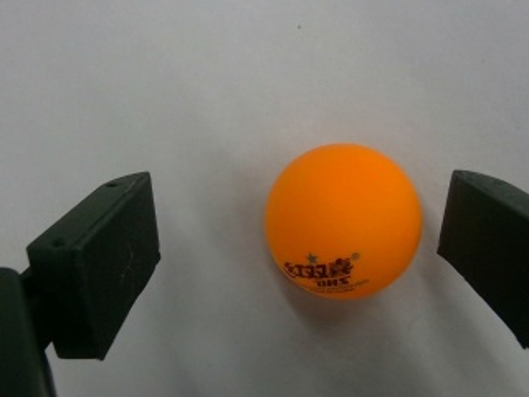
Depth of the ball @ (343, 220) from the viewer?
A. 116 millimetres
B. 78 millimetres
B
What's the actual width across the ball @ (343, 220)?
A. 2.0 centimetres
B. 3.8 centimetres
B
